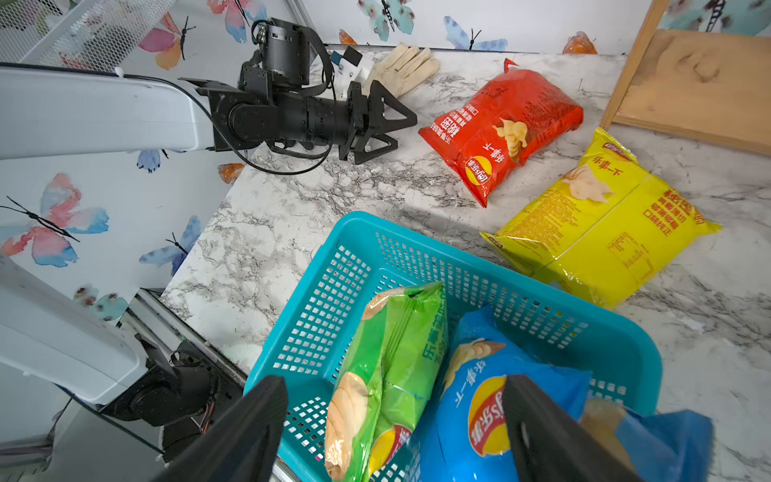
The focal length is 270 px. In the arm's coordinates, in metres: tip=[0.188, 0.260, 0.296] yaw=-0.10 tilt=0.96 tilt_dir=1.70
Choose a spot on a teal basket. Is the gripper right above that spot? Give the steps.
Teal basket: at (373, 256)
Going straight down, the gripper lands at: (439, 388)
Offset right in the picture ≈ -0.105 m
Offset up in the picture ≈ 0.164 m
Picture right, in the arm's axes = (cos(yaw), sin(yaw)) = (cos(-0.10), sin(-0.10)) = (0.995, -0.100)
Picture up, in the arm's axes = (-sin(yaw), cos(yaw)) = (0.100, 0.995)
Move = offset right · picture right + offset up · picture up = -0.105 · (0.995, -0.100) + 0.164 · (0.100, 0.995) = (-0.088, 0.174) m
Target = tip + move = (0.188, 0.260) + (-0.088, 0.174) = (0.100, 0.434) m
Length of the move = √((-0.088)² + 0.174²) = 0.195 m
Lined up (within 0.02 m)? 0.195 ≥ 0.02, so no
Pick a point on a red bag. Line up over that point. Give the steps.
Red bag: at (520, 97)
Going straight down, the gripper lands at: (439, 388)
Offset right in the picture ≈ 0.133 m
Offset up in the picture ≈ 0.354 m
Picture right, in the arm's axes = (cos(yaw), sin(yaw)) = (cos(-0.10), sin(-0.10)) = (0.995, -0.100)
Picture up, in the arm's axes = (-sin(yaw), cos(yaw)) = (0.100, 0.995)
Move = offset right · picture right + offset up · picture up = 0.133 · (0.995, -0.100) + 0.354 · (0.100, 0.995) = (0.168, 0.339) m
Target = tip + move = (0.188, 0.260) + (0.168, 0.339) = (0.356, 0.599) m
Length of the move = √(0.168² + 0.339²) = 0.378 m
Lined up before the move (within 0.02 m)? 0.378 ≥ 0.02, so no
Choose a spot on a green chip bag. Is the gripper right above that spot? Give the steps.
Green chip bag: at (381, 395)
Going straight down, the gripper lands at: (439, 388)
Offset right in the picture ≈ -0.036 m
Offset up in the picture ≈ -0.005 m
Picture right, in the arm's axes = (cos(yaw), sin(yaw)) = (cos(-0.10), sin(-0.10)) = (0.995, -0.100)
Picture up, in the arm's axes = (-sin(yaw), cos(yaw)) = (0.100, 0.995)
Move = offset right · picture right + offset up · picture up = -0.036 · (0.995, -0.100) + (-0.005) · (0.100, 0.995) = (-0.036, -0.001) m
Target = tip + move = (0.188, 0.260) + (-0.036, -0.001) = (0.152, 0.259) m
Length of the move = √((-0.036)² + (-0.001)²) = 0.036 m
Lined up (within 0.02 m)? 0.036 ≥ 0.02, so no
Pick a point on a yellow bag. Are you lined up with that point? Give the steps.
Yellow bag: at (608, 225)
Going straight down, the gripper lands at: (439, 388)
Offset right in the picture ≈ 0.187 m
Offset up in the picture ≈ 0.153 m
Picture right, in the arm's axes = (cos(yaw), sin(yaw)) = (cos(-0.10), sin(-0.10)) = (0.995, -0.100)
Picture up, in the arm's axes = (-sin(yaw), cos(yaw)) = (0.100, 0.995)
Move = offset right · picture right + offset up · picture up = 0.187 · (0.995, -0.100) + 0.153 · (0.100, 0.995) = (0.201, 0.134) m
Target = tip + move = (0.188, 0.260) + (0.201, 0.134) = (0.389, 0.394) m
Length of the move = √(0.201² + 0.134²) = 0.242 m
Lined up (within 0.02 m)? 0.242 ≥ 0.02, so no
